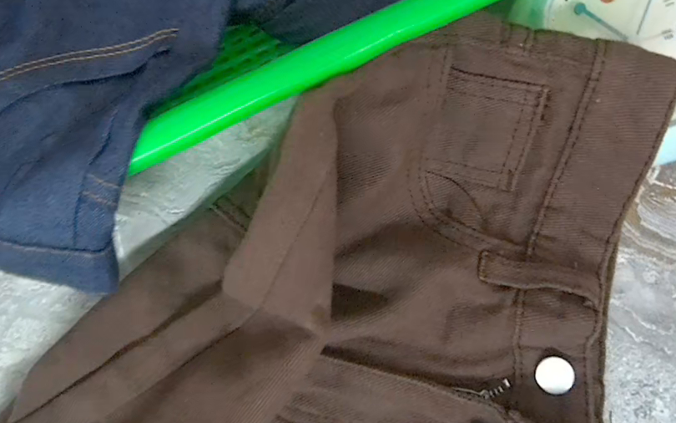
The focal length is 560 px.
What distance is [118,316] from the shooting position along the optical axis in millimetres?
308

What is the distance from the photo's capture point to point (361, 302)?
0.292 meters

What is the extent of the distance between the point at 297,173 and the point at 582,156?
0.422 ft

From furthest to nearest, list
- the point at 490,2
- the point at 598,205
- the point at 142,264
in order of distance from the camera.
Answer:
the point at 142,264 → the point at 598,205 → the point at 490,2

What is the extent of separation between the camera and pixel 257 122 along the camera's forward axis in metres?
0.323

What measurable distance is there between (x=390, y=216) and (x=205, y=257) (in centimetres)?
10.2

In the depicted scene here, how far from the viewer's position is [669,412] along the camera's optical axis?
29.2cm

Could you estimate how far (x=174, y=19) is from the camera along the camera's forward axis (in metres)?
0.271

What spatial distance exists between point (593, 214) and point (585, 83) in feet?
0.187

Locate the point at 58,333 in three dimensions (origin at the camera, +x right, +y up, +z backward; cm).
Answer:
(-16.9, -6.7, -33.1)

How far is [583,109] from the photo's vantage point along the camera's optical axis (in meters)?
0.254

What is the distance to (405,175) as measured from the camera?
0.282 m

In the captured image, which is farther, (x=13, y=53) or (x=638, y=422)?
(x=638, y=422)

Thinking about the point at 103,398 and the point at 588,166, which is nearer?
the point at 588,166

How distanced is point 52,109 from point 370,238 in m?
0.165

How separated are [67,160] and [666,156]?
0.890 ft

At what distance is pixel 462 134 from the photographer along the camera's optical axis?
271mm

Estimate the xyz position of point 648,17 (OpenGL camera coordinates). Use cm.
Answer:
(14.7, 8.8, -27.5)

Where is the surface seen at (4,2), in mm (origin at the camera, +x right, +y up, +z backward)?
(-170, 99, -258)

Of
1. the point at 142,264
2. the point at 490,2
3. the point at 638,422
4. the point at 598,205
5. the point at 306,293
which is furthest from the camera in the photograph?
the point at 142,264

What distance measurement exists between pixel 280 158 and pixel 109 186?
0.071 metres

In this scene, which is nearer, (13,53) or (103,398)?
(13,53)

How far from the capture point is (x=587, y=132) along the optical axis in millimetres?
257
